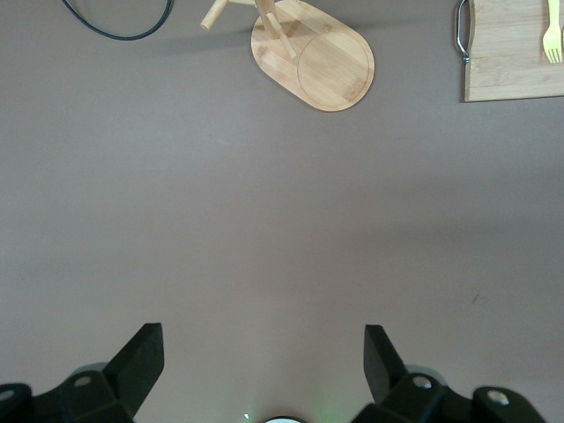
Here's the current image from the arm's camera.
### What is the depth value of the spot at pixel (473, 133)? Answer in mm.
586

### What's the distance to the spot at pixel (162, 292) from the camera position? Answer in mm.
678

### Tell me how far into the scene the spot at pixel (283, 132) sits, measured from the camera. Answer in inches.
23.9

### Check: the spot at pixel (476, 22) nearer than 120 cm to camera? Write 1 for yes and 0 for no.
1

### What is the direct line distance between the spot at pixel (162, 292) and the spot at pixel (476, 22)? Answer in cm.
72.9

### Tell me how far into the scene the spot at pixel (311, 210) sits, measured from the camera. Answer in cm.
62.9

